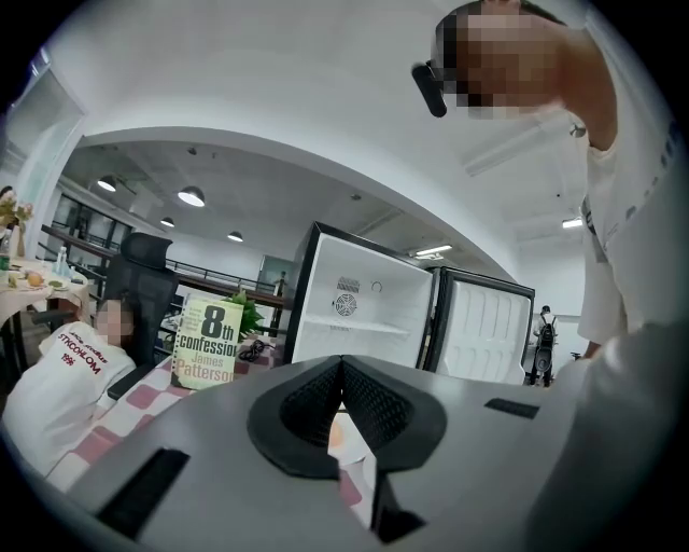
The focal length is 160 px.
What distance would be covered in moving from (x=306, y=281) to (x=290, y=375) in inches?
10.39

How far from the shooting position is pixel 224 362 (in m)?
0.35

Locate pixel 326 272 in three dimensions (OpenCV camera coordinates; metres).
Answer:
(-0.053, -0.018, 0.567)

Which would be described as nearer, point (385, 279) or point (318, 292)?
point (318, 292)

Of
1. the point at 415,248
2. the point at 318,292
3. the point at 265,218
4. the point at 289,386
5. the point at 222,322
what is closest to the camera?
the point at 289,386

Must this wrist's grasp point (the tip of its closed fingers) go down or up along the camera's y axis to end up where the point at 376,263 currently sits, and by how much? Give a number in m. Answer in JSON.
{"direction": "up", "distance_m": 0.093}

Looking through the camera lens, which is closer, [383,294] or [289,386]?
[289,386]

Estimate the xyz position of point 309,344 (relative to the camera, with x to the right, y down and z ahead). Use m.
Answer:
(-0.113, 0.234, 0.539)

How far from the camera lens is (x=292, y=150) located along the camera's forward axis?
109.6 cm

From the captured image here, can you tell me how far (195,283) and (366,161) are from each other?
167.1 cm

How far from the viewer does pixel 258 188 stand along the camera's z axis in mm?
2913

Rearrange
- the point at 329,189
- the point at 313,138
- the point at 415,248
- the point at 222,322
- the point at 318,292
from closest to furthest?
the point at 222,322 → the point at 318,292 → the point at 313,138 → the point at 329,189 → the point at 415,248

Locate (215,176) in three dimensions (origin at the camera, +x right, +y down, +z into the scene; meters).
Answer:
(-2.594, -2.084, 2.538)

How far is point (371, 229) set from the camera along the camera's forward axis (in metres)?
4.03

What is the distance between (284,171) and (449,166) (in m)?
2.63

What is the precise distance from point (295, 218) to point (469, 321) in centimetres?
419.7

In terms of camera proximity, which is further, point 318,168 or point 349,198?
point 349,198

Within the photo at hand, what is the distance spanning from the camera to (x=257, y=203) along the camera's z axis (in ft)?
11.24

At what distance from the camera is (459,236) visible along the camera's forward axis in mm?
1829

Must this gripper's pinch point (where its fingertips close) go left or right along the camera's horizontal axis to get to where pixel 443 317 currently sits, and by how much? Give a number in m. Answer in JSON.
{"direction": "right", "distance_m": 0.283}

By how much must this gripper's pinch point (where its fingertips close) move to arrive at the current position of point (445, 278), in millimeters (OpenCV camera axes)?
(299, -49, 327)

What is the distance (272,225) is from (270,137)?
372.1 cm

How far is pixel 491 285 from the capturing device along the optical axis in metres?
0.41

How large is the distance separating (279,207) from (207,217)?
2.66 meters

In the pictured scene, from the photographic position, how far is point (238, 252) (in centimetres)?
549.8

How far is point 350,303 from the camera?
587 mm

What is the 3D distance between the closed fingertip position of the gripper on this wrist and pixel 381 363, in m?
0.02
